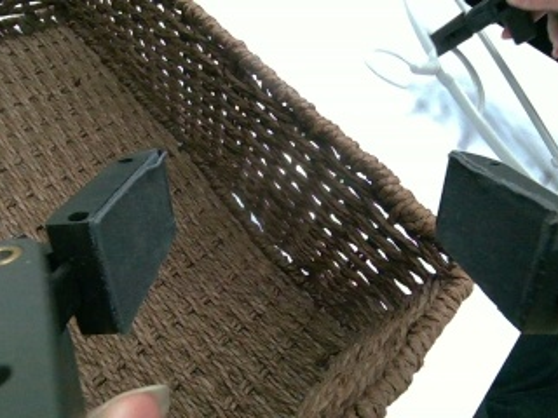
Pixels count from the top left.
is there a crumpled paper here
nope
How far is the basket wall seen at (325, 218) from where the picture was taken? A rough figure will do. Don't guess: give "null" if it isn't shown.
approximately 20 cm
